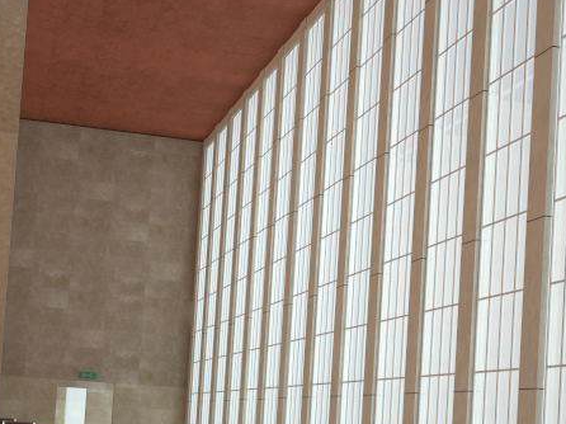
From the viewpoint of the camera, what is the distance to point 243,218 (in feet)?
170

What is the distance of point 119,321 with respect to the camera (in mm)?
60452

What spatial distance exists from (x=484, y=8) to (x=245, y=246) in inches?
982

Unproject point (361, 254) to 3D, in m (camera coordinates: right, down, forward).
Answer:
(2.39, 1.30, 34.42)

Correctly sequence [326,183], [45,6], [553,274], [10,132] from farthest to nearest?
1. [45,6]
2. [326,183]
3. [553,274]
4. [10,132]

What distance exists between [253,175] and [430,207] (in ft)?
71.5

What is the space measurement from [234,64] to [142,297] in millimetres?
16612

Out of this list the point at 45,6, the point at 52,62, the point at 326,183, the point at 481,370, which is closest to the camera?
the point at 481,370

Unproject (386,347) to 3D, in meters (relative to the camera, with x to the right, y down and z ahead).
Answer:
(2.90, 3.78, 31.30)

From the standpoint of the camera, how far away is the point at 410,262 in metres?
30.4

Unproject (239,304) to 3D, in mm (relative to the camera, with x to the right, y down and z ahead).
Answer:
(-1975, 4143, 50604)

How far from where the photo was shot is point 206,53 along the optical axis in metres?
48.7

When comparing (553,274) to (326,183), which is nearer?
(553,274)

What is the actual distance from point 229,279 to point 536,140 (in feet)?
102

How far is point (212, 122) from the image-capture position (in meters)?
59.2

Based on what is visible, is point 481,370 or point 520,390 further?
point 481,370

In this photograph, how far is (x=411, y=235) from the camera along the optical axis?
30.5 m

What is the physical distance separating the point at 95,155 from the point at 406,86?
32.3 meters

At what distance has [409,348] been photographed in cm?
2925

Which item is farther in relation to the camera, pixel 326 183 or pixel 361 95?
pixel 326 183

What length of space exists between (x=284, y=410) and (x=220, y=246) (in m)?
15.9

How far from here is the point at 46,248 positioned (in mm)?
60135

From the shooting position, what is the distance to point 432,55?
30.2 metres
